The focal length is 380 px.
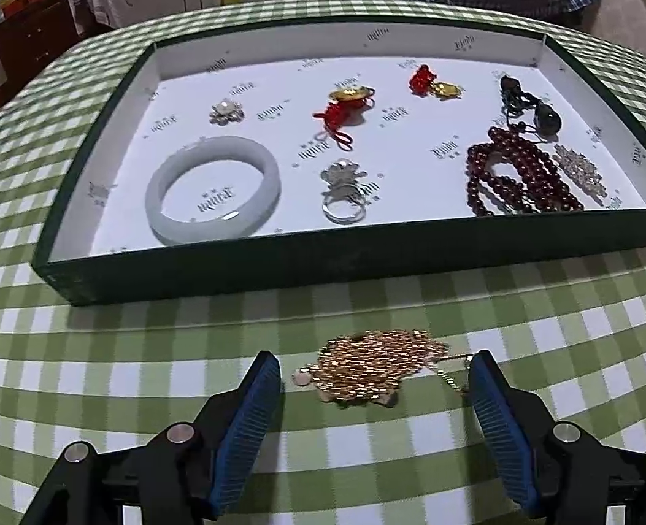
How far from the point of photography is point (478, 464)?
109mm

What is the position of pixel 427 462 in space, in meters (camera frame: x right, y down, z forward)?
(0.033, 0.068, 0.111)

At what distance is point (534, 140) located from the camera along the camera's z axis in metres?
0.203

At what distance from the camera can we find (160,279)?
0.137 m

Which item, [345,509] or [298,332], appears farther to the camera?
[298,332]

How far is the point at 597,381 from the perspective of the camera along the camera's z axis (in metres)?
0.119

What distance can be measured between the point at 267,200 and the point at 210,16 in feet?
1.274

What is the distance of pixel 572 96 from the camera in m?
0.228

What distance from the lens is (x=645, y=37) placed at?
928 mm

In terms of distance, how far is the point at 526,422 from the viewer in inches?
2.92

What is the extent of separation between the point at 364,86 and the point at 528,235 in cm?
14.3

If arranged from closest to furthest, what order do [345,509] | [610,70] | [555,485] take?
[555,485] → [345,509] → [610,70]

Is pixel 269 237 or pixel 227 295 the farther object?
pixel 227 295

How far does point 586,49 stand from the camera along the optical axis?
1.158 ft

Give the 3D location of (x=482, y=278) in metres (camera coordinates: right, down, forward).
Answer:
(0.067, 0.007, 0.151)

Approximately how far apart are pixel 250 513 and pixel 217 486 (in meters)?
0.052

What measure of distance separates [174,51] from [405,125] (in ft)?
0.624

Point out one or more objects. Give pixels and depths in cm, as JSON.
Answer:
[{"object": "green tray", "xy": [313, 264], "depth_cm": 13.8}]
